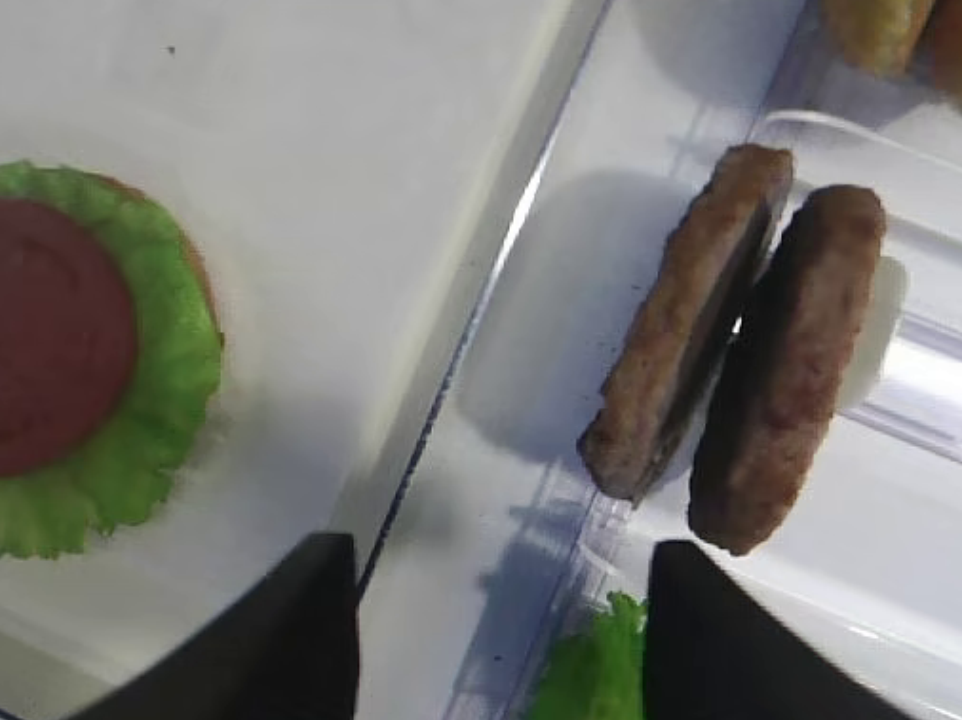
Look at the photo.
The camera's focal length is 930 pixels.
Tell me how far the end effector's fingertips are from the patty seen at x=772, y=399. Report lengths in millimeters. Tell me briefly.

Around 86 mm to the patty seen at x=772, y=399.

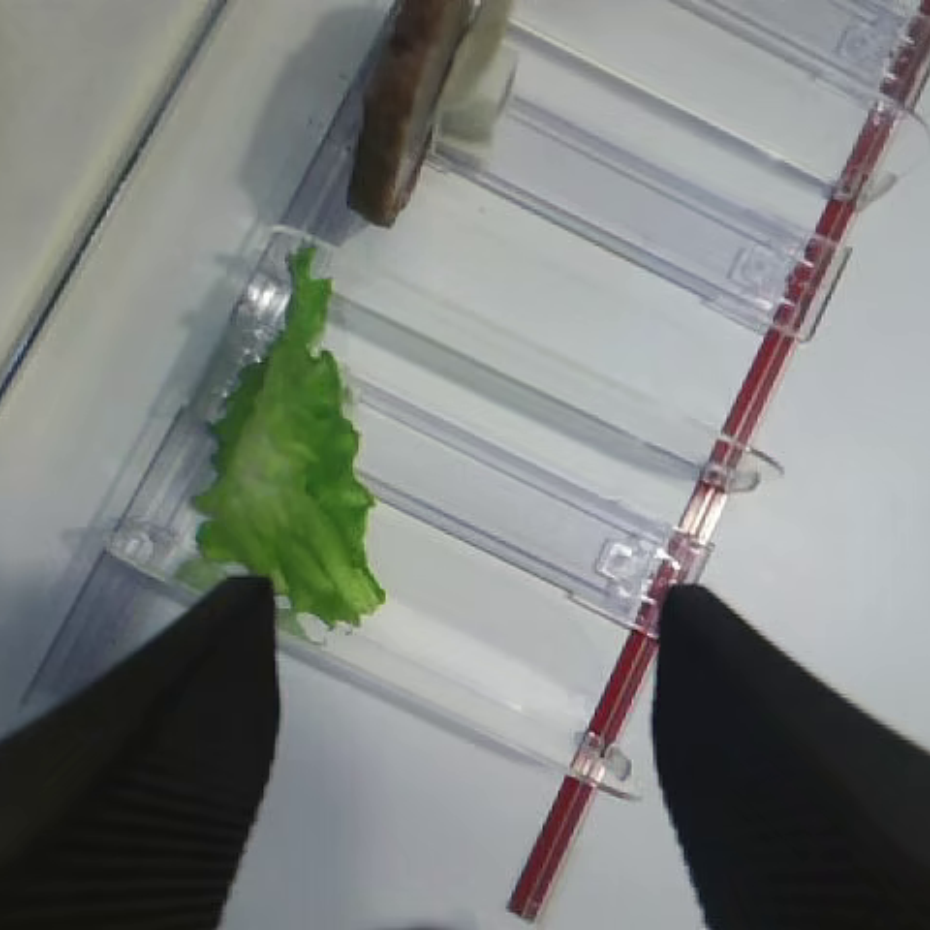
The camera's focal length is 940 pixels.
Tell me how far the end effector's fingertips are from the red strip seen at x=700, y=518. Report lengths in millimeters. Tell me briefly.

Around 229 mm to the red strip seen at x=700, y=518.

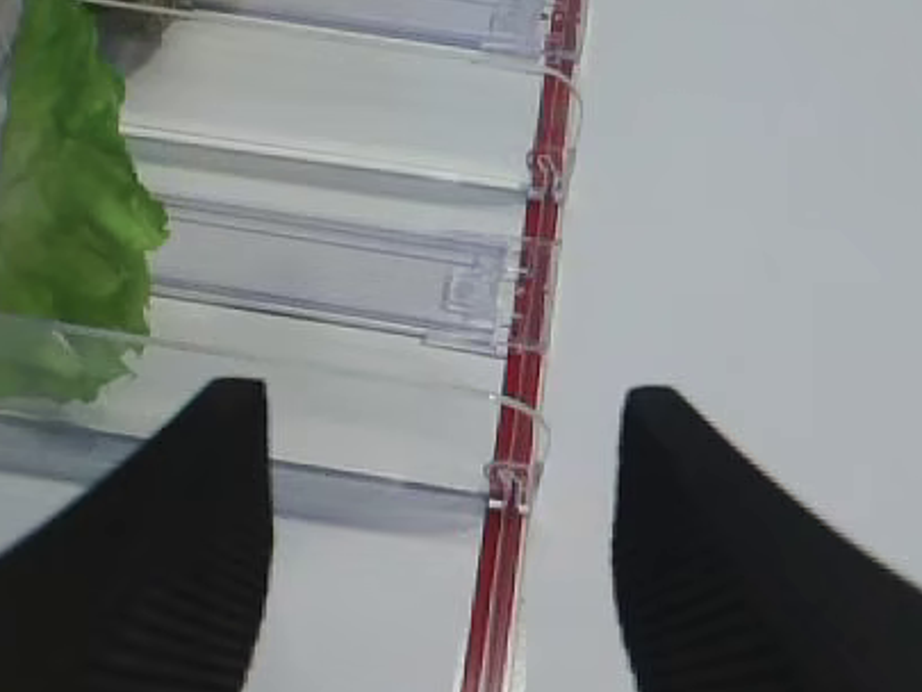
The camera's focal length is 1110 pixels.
Tell me how far the end effector's fingertips are from the red strip seen at x=506, y=524. Report lengths in millimeters. Tell me briefly.

Around 185 mm to the red strip seen at x=506, y=524.

